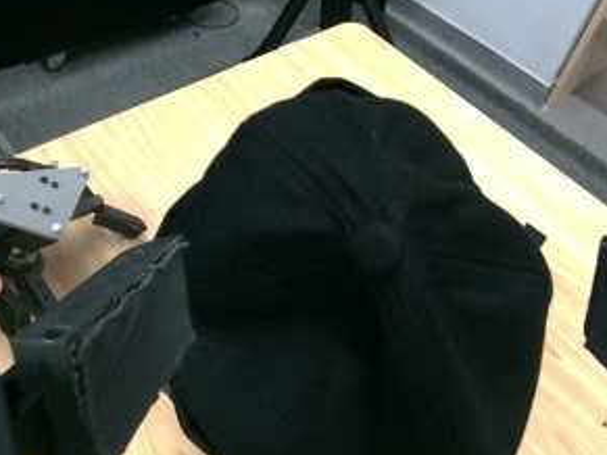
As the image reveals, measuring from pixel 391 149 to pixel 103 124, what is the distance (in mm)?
446

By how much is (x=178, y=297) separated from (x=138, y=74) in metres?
1.60

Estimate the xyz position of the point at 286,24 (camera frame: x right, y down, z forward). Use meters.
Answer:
(-0.049, -0.640, 1.432)

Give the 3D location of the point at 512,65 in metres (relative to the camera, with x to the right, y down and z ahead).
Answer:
(0.703, -0.545, 1.456)

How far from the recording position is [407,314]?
12.8 cm

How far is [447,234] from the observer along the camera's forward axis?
0.14 metres

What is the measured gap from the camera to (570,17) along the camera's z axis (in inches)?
48.32

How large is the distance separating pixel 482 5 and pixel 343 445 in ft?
5.33

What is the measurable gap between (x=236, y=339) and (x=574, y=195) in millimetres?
442

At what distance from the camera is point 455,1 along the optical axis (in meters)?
1.51

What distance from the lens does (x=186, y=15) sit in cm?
170.7

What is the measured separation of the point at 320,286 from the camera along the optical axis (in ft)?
0.50

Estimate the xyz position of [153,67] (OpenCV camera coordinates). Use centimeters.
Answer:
(-48.7, -52.4, 153.6)

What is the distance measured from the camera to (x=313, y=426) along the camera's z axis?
153 mm

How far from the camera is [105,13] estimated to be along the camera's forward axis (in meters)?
1.47

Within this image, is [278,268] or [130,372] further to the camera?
[278,268]

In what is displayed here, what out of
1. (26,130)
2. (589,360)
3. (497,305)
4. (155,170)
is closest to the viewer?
(497,305)

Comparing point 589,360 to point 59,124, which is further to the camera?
point 59,124

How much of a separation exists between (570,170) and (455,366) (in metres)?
1.40

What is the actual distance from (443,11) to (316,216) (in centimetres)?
170.3

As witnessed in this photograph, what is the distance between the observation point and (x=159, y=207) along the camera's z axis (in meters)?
0.46

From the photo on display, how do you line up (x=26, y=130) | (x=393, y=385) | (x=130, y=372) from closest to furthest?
(x=130, y=372), (x=393, y=385), (x=26, y=130)

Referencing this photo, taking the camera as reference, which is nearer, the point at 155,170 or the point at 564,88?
the point at 155,170
